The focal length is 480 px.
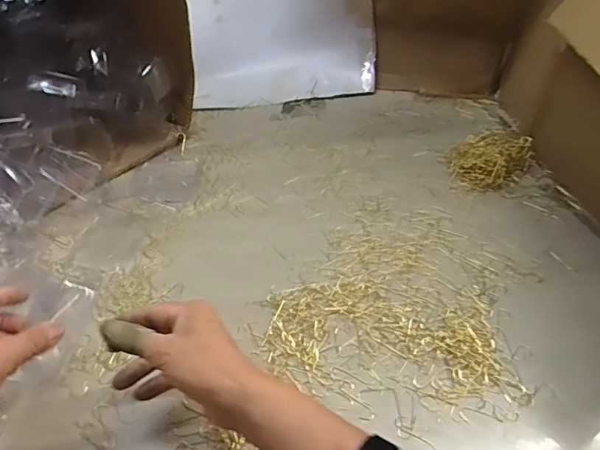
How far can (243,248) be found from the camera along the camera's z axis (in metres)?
0.58

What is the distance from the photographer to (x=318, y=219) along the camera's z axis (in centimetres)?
62.2

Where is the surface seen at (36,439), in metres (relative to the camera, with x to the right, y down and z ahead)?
(-0.225, 0.183, 0.410)

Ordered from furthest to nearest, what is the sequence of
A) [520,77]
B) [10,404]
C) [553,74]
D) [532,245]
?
1. [520,77]
2. [553,74]
3. [532,245]
4. [10,404]

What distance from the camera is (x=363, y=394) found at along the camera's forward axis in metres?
0.45

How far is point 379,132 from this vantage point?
0.79m

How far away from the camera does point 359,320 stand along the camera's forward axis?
50.5cm

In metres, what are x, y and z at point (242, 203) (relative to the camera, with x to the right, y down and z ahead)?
(-0.077, -0.028, 0.645)

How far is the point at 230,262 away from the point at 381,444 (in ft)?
1.02

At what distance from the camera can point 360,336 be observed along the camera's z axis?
1.614ft

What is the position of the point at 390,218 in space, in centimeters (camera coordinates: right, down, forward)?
(11.8, -0.8, 62.9)

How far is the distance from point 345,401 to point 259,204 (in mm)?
294

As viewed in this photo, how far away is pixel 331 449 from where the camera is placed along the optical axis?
292 mm

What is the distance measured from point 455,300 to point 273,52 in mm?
568

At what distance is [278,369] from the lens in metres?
0.46

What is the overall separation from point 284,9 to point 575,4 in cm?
47.0

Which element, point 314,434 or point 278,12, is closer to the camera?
point 314,434

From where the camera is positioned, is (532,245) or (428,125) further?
(428,125)

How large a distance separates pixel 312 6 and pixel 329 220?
1.491 ft

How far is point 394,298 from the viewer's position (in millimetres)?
529

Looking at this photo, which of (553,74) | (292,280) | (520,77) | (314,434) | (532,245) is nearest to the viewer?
(314,434)

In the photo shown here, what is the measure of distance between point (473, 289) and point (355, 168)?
0.836ft
